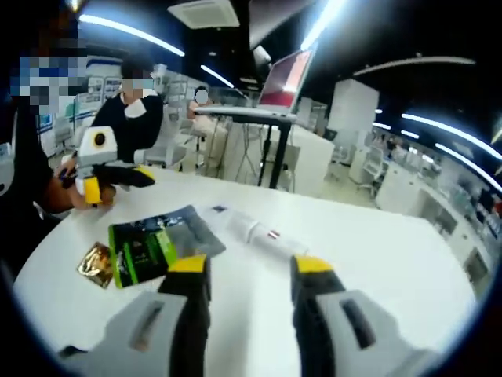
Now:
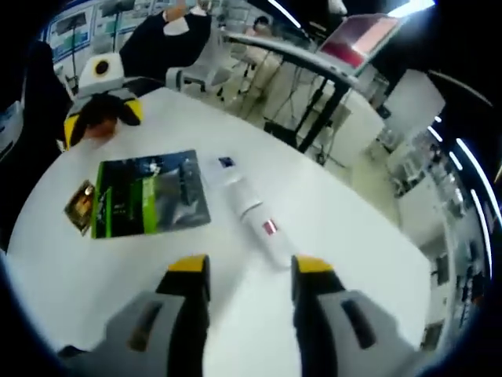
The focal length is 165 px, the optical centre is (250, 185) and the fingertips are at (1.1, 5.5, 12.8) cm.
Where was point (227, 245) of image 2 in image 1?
[244, 267]
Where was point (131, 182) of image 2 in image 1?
[145, 237]
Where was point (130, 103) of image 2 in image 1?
[138, 169]
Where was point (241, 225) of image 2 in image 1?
[251, 245]
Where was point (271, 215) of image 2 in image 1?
[271, 229]
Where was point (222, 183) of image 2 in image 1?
[223, 222]
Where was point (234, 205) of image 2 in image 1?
[240, 234]
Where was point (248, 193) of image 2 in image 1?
[247, 220]
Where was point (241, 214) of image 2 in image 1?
[247, 235]
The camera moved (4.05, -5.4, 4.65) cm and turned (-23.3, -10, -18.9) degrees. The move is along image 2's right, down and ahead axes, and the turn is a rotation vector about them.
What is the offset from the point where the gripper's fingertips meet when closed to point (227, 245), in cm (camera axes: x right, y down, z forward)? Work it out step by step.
Match in image 1: (244, 267)
Lens distortion: small
Without the rotation = (244, 267) rotated by (23.3, 10, 18.9) degrees = (259, 194)
Parallax in y = 194 - 245 = -51 px
Pixels from centre = 194 - 185 = 9 px
Depth = (focal length × move down - pixels from centre × move ahead) / parallax = (165 × (-5.4) - 9 × 4.65) / (-51) = (-891 - 41.85) / (-51) = -932.85 / (-51) = 18.3 cm
Right of the camera ≈ -2.7 cm
Down from the camera ≈ 7.0 cm
Offset = (right, down, depth) - fingertips = (-2.7, 7.0, 18.3) - (1.1, 5.5, 12.8) = (-3.8, 1.5, 5.5) cm
Between the fingers? no
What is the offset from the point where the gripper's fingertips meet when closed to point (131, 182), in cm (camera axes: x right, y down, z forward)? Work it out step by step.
Match in image 1: (145, 237)
Lens distortion: too large to triangulate
Depth by eye ≈ 17.7 cm
Right of the camera ≈ -15.8 cm
Down from the camera ≈ -0.4 cm
Offset = (right, down, depth) - fingertips = (-15.8, -0.4, 17.7) - (1.1, 5.5, 12.8) = (-16.9, -5.9, 4.9) cm
Between the fingers? no
